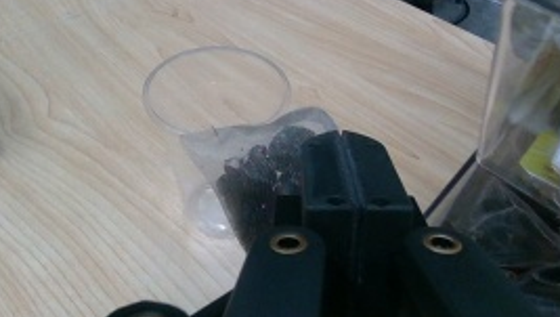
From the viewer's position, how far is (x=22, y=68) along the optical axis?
374 millimetres

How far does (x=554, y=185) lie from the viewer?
0.426 feet

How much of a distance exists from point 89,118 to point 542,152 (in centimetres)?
30.2

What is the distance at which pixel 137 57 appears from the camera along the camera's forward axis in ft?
1.288

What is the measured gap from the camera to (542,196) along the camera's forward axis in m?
0.135

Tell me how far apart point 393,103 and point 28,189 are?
10.62 inches

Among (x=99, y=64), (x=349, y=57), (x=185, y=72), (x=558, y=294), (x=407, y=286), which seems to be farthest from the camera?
(x=349, y=57)

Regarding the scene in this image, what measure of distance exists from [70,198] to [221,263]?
4.18 inches

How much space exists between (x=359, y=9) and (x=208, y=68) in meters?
0.276

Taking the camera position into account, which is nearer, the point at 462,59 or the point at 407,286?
the point at 407,286

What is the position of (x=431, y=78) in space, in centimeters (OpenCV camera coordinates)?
(13.3, -7.0, 39.4)

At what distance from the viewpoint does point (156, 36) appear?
0.416 meters

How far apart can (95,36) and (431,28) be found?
0.321 meters

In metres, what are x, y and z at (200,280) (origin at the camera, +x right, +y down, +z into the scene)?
(-0.044, 0.067, 0.254)

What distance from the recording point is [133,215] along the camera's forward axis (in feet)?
0.922

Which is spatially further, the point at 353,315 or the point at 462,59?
the point at 462,59

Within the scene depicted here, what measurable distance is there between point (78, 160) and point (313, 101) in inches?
6.97

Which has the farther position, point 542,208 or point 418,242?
point 542,208

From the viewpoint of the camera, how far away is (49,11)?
436 millimetres

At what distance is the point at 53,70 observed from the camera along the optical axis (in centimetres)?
37.4

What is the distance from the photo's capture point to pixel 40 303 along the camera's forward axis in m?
0.241

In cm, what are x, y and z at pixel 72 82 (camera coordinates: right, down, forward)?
(-16.4, -6.0, 36.4)

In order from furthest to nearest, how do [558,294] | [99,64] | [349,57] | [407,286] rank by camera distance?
[349,57]
[99,64]
[558,294]
[407,286]
